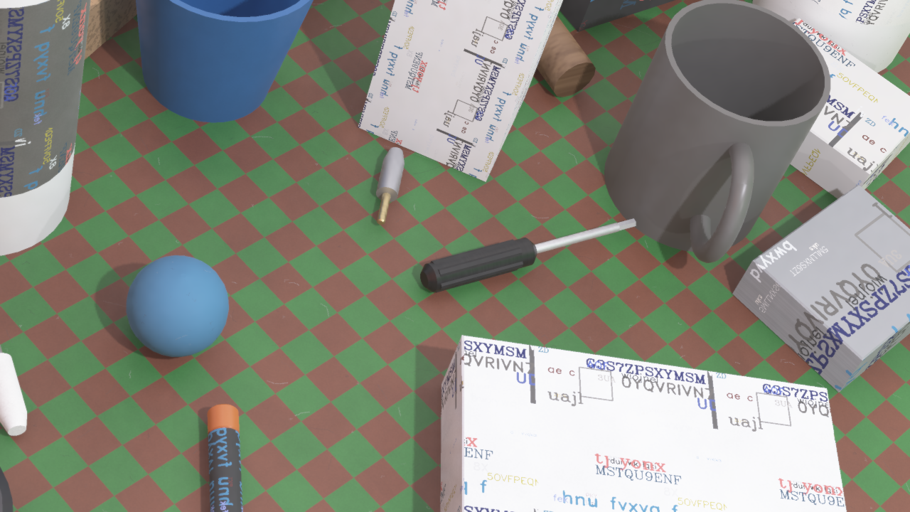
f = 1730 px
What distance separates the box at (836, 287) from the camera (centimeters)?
~82.0cm
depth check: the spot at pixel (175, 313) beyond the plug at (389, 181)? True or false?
False
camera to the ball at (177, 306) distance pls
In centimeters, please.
~71.0cm
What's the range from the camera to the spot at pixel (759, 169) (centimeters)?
~80.7cm
